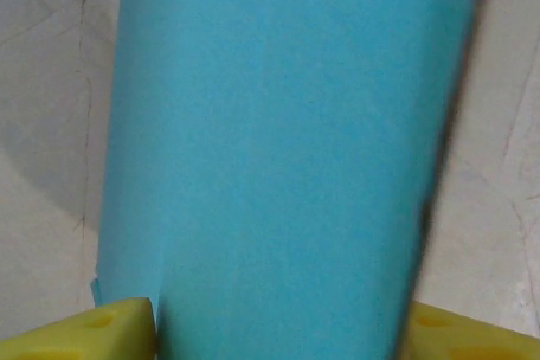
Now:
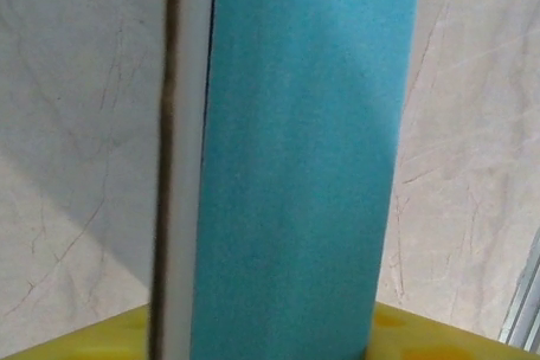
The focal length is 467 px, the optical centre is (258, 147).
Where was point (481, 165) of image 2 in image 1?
out of view
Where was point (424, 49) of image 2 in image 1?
[536, 41]
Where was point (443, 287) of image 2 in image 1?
out of view
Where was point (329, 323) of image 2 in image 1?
moved
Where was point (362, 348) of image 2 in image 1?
on the gripper
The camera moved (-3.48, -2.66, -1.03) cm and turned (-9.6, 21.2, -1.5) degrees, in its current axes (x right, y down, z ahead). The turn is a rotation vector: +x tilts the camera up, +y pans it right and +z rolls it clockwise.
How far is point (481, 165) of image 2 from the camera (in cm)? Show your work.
Match in image 1: out of view, so can't triangulate
Estimated depth: about 21.8 cm
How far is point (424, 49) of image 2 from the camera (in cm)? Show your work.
Match in image 1: (536, 41)
Lens distortion: small
Without the rotation = (536, 41) rotated by (9.6, -21.2, 1.5) degrees = (347, -21)
Disparity in x = 347 - 424 = -77 px
Pixels from centre = 347 - 258 = 89 px
Depth = (focal length * move right - pixels from centre * move ahead) / disparity = (467 * (-3.48) - 89 * (-1.03)) / (-77) = (-1625.16 - (-91.67)) / (-77) = -1533.49 / (-77) = 19.9 cm
